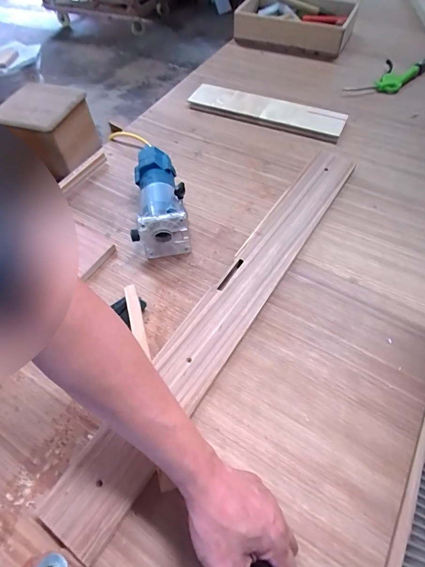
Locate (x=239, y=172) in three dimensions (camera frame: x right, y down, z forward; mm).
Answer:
(56, -227, 675)

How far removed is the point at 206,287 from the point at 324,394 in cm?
23.3

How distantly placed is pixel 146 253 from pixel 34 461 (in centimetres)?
33.0

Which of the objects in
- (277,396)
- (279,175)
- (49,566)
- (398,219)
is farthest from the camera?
(279,175)

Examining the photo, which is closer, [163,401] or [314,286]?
[163,401]

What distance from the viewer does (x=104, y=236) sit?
1.953ft

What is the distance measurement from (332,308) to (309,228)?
0.502 feet

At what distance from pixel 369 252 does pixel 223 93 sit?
521mm

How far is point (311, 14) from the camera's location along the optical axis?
0.902m

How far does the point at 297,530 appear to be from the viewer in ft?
1.196

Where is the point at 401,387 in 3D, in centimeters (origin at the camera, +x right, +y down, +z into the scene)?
(25.3, 13.9, 44.1)

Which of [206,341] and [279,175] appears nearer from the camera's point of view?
[206,341]

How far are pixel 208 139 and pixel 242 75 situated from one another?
25.2cm

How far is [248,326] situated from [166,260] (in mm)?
185

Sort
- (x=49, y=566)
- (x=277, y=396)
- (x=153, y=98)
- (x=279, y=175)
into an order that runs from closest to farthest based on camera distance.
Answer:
1. (x=49, y=566)
2. (x=277, y=396)
3. (x=279, y=175)
4. (x=153, y=98)

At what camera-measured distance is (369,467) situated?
1.296 ft

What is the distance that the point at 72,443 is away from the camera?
42.0cm

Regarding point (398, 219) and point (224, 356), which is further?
point (398, 219)

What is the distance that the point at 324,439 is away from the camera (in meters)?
0.412

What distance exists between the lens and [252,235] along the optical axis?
0.581 metres

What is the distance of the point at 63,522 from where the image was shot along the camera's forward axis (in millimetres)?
363

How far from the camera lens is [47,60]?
224.9 cm

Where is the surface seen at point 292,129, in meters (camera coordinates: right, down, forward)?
(0.176, -0.342, 0.732)
